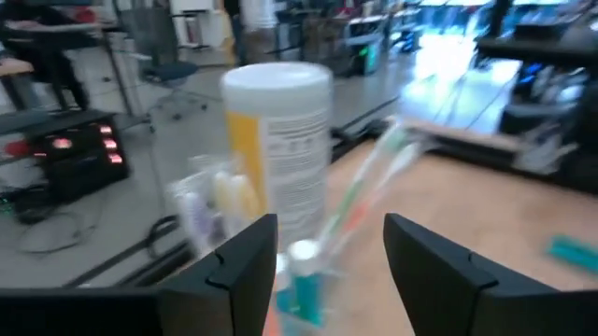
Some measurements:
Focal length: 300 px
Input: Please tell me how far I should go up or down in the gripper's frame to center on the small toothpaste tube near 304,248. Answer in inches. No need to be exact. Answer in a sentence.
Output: The up/down offset of the small toothpaste tube near 304,248 from the tool axis, in the gripper's frame, is 4 in down.
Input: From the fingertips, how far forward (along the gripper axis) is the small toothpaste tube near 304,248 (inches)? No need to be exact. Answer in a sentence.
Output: The gripper's remaining advance to be level with the small toothpaste tube near 304,248 is 5 in.
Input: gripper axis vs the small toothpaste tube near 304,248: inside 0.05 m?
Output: no
